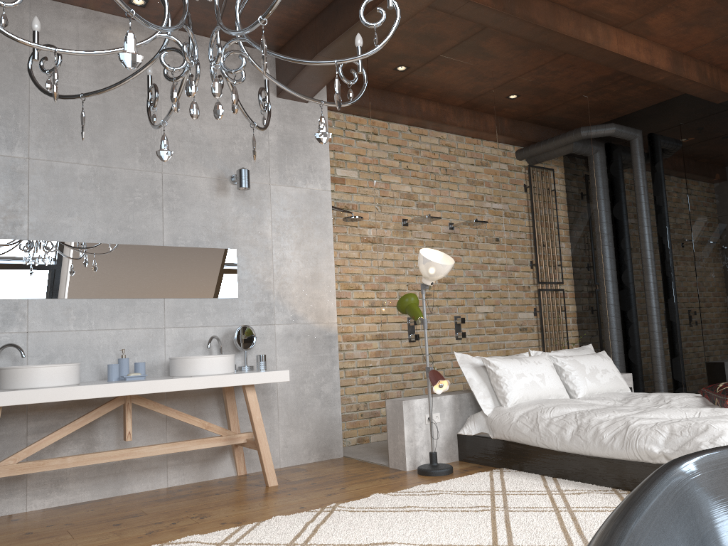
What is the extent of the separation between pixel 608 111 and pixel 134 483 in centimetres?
608

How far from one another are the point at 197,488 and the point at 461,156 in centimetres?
338

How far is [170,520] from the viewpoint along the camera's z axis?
3521 millimetres

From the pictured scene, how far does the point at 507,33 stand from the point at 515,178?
1.51 metres

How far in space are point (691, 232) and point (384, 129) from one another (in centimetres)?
368

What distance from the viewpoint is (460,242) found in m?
5.33

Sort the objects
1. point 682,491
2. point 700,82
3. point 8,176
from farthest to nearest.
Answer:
point 700,82 → point 8,176 → point 682,491

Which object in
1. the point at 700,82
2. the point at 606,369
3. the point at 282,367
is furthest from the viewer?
the point at 700,82

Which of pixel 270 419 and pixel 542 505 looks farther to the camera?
pixel 270 419

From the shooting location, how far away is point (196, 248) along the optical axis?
15.3ft

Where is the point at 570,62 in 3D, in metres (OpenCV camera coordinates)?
(1.89, -1.92, 5.76)

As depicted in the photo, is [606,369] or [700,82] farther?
[700,82]

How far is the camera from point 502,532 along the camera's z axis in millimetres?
2972

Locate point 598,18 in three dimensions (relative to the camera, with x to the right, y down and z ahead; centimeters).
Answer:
(185, -200, 496)

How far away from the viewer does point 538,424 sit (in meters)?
4.18

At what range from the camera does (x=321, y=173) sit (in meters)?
5.38

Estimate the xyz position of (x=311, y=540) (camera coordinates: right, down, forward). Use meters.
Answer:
(-0.25, 1.27, 2.99)

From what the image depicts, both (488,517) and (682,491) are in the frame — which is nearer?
(682,491)

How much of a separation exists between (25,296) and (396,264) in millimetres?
2581

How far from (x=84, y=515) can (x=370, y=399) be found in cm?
278

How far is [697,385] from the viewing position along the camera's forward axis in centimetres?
650

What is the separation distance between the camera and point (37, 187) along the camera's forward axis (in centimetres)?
413

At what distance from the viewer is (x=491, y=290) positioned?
216 inches
